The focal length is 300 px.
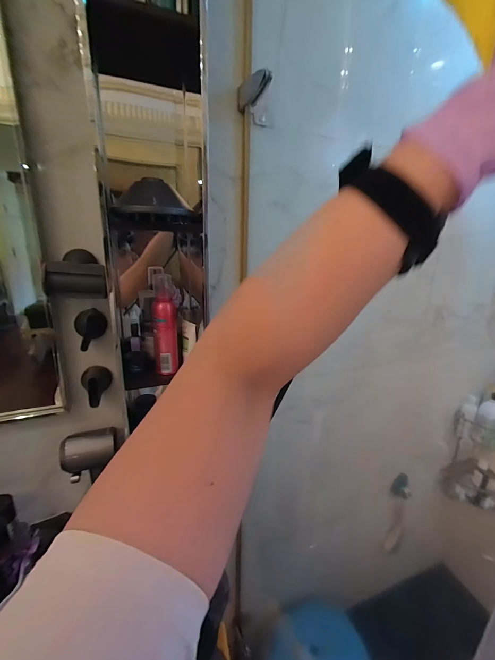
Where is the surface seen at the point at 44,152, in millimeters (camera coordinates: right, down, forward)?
(-336, -295, 492)

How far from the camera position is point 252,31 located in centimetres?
54.4

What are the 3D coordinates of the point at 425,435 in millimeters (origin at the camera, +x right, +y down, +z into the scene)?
(692, 411, 1155)

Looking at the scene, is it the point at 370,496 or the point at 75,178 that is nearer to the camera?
the point at 75,178

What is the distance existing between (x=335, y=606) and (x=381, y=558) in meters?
0.254

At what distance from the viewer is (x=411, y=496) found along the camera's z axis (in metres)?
1.173

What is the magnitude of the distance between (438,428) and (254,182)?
1.144 meters

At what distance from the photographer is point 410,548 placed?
1.178 m

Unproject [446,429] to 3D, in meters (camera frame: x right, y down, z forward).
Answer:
(0.783, 0.391, 1.164)

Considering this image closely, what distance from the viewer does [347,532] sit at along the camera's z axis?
1141 millimetres

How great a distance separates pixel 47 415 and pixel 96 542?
0.606 meters

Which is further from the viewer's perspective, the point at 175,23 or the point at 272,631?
the point at 272,631

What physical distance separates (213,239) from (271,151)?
0.223 meters

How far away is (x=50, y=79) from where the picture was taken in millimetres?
471

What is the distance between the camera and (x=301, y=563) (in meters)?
1.103

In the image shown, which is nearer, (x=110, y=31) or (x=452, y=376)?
(x=110, y=31)

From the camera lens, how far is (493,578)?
1131 millimetres

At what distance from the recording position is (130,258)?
1.086 metres

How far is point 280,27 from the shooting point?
1.821ft

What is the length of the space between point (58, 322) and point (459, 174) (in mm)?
609

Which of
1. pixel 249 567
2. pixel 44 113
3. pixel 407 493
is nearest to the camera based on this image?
pixel 44 113

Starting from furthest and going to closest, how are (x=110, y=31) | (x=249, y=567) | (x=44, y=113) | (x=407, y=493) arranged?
(x=407, y=493), (x=249, y=567), (x=44, y=113), (x=110, y=31)

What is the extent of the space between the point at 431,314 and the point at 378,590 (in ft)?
3.681
